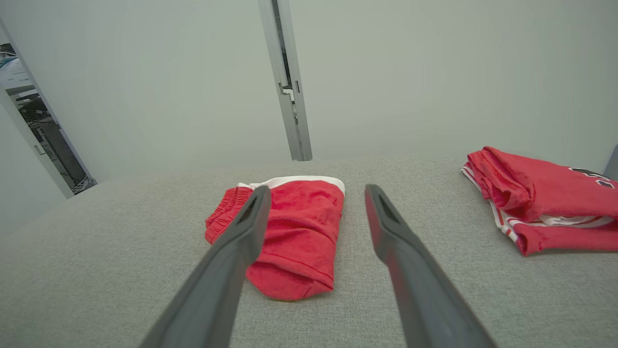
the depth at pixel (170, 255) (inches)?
12.0
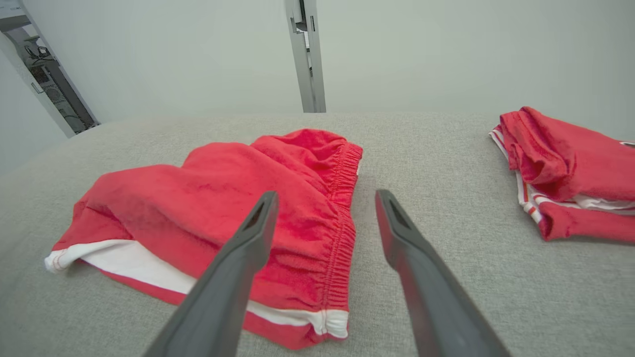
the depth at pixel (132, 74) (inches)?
34.3
